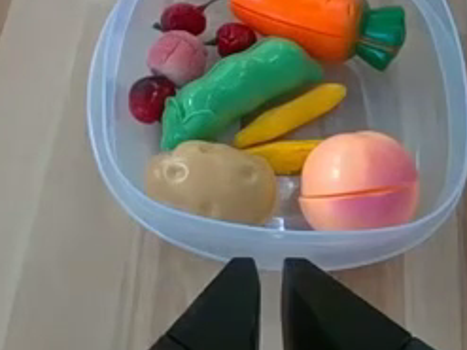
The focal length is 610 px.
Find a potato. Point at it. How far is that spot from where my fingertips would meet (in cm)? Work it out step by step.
Where the fingertips would meet: pixel (281, 291), depth ~ 11.0 cm
Potato: pixel (208, 178), depth ~ 27.1 cm
Forward = object depth - fingertip depth = 27.1 - 11.0 = 16.1 cm
Right of the fingertips ~ -1.7 cm
Down from the fingertips ~ -2.2 cm
Total distance = sqrt(forward**2 + right**2 + down**2) = sqrt(16.1**2 + (-1.7)**2 + (-2.2)**2) = 16.3 cm
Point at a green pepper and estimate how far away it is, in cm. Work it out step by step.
Pixel: (242, 87)
Opposite edges: (160, 139), (303, 50)
Span in the image = sqrt((303 - 160)**2 + (139 - 50)**2) = 168 px
True span ~ 8.3 cm
Distance = focal length * true span / span in the image = 610 * 8.3 / 168 = 30.1 cm
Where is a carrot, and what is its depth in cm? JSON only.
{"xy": [312, 17], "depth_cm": 30.5}
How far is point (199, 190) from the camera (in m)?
0.271
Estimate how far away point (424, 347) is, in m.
0.072
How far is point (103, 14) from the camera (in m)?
0.352
